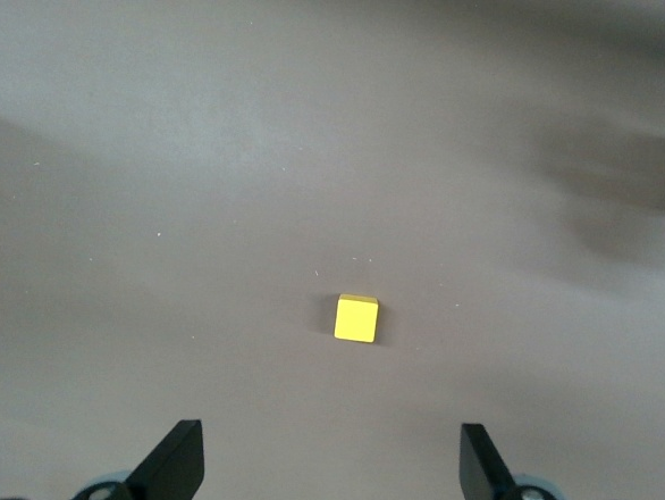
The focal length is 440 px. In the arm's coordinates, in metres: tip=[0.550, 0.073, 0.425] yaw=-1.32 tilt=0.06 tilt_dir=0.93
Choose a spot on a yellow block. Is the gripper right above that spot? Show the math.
Yellow block: pixel (355, 324)
Spot straight below the gripper: (365, 301)
Gap right in the image ≈ -0.012 m
Gap up in the image ≈ -0.027 m
Image right, in the arm's axes = (cos(yaw), sin(yaw)) = (cos(-1.32), sin(-1.32)) = (0.248, -0.969)
Image up, in the arm's axes = (-sin(yaw), cos(yaw)) = (0.969, 0.248)
Move = gap right × image right + gap up × image up = -0.012 × (0.248, -0.969) + (-0.027) × (0.969, 0.248) = (-0.029, 0.005) m
Target = tip + move = (0.550, 0.073) + (-0.029, 0.005) = (0.521, 0.078) m
Length of the move = √((-0.029)² + 0.005²) = 0.029 m
Lined up (within 0.02 m)? 0.029 ≥ 0.02, so no
